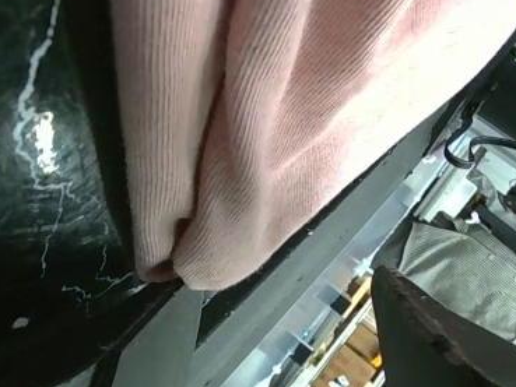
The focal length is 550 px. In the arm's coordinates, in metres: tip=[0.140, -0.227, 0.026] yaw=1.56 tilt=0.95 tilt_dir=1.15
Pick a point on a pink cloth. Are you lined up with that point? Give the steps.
Pink cloth: at (302, 9)
Where the gripper would land, going straight down: (223, 232)
Error right in the picture ≈ 0.012 m
Error up in the picture ≈ 0.090 m
Picture right, in the arm's axes = (cos(yaw), sin(yaw)) = (cos(1.56), sin(1.56)) = (0.011, 1.000)
Picture up, in the arm's axes = (-sin(yaw), cos(yaw)) = (-1.000, 0.011)
Move = error right · picture right + error up · picture up = 0.012 · (0.011, 1.000) + 0.090 · (-1.000, 0.011) = (-0.090, 0.013) m
New position = tip + move = (0.140, -0.227) + (-0.090, 0.013) = (0.050, -0.214) m
Length of the move = √((-0.090)² + 0.013²) = 0.091 m
Lined up (within 0.02 m)? 0.091 ≥ 0.02, so no
